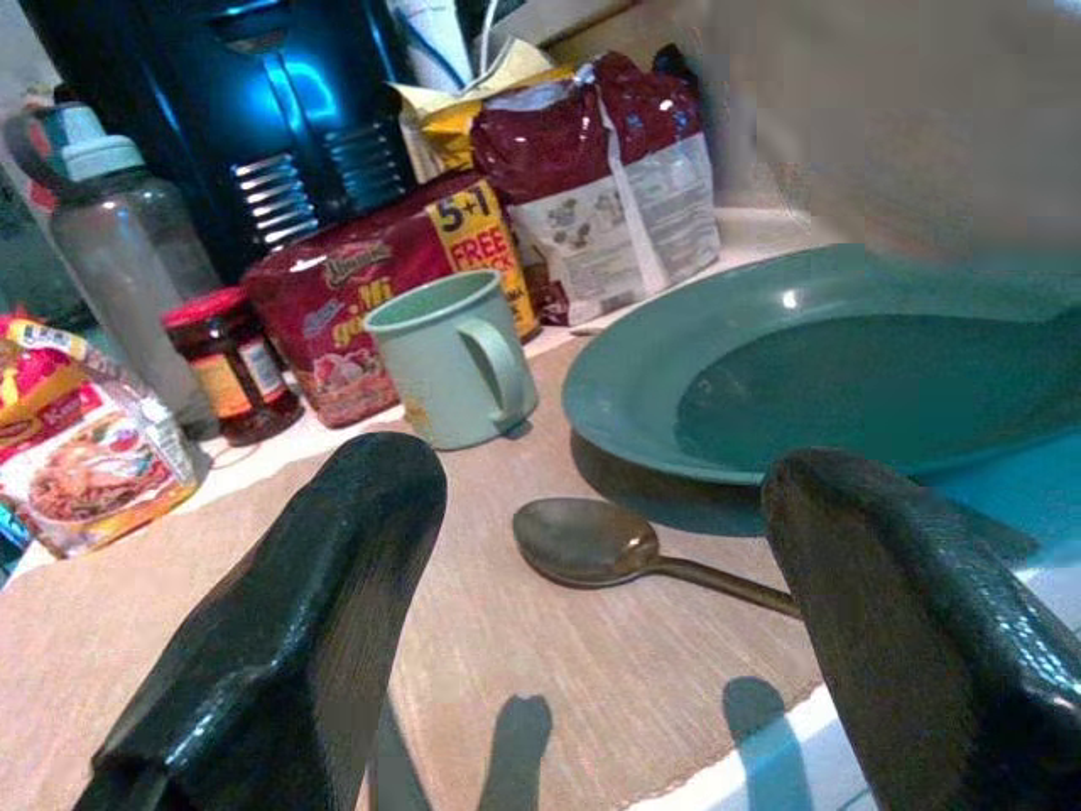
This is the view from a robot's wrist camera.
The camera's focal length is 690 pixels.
- Measure the width of the pale green mug from the image. Reply in plain English.
- Just about 7.1 cm.
